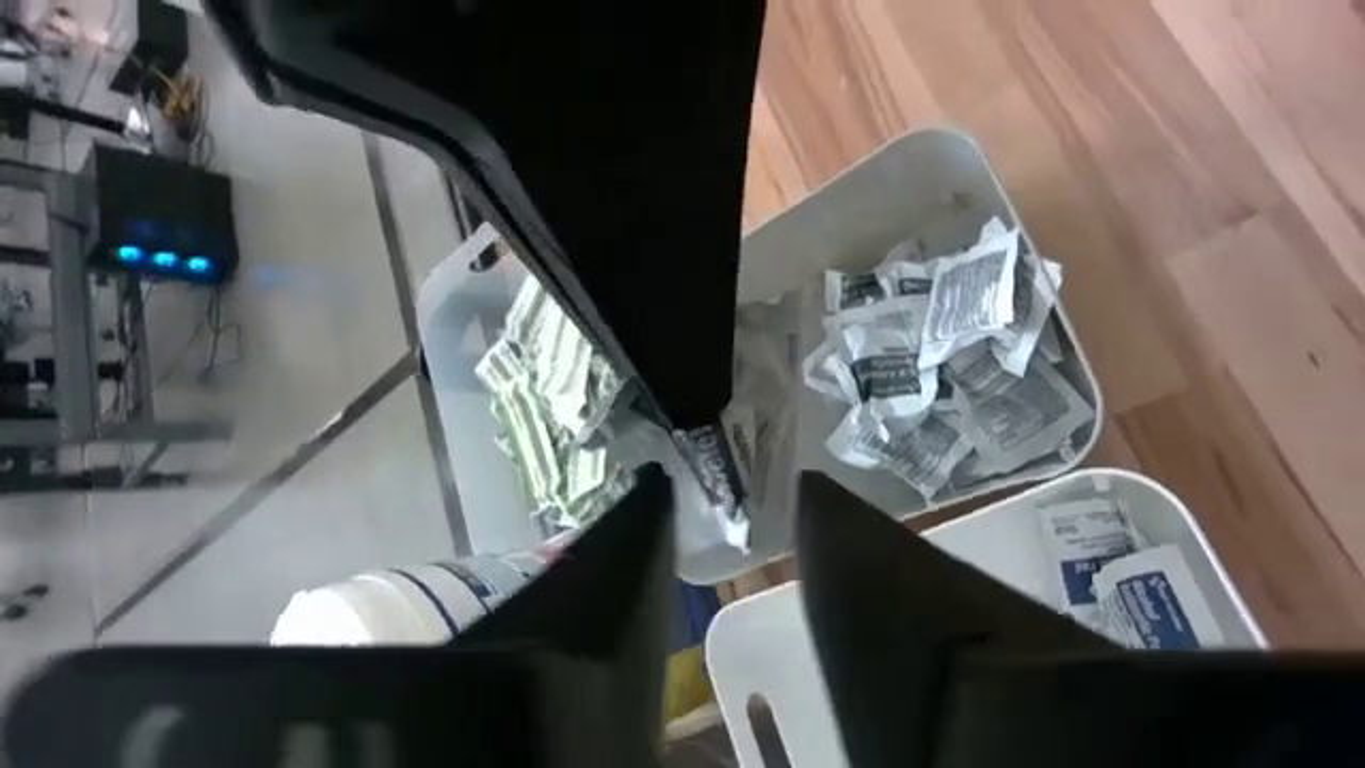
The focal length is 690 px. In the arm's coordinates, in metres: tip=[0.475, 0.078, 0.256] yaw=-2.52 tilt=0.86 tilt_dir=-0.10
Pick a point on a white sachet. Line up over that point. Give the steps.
White sachet: at (1159, 615)
Where the gripper would land: (1085, 510)
Offset right in the picture ≈ 0.019 m
Offset up in the picture ≈ -0.040 m
Picture right, in the arm's axes = (cos(yaw), sin(yaw)) = (cos(-2.52), sin(-2.52)) = (-0.813, -0.582)
Picture up, in the arm's axes = (-sin(yaw), cos(yaw)) = (0.582, -0.813)
Move = offset right · picture right + offset up · picture up = 0.019 · (-0.813, -0.582) + (-0.040) · (0.582, -0.813) = (-0.039, 0.021) m
Goal = tip + move = (0.475, 0.078) + (-0.039, 0.021) = (0.436, 0.099) m
Distance to move = √((-0.039)² + 0.021²) = 0.044 m
Lined up already (within 0.02 m)? 0.044 ≥ 0.02, so no
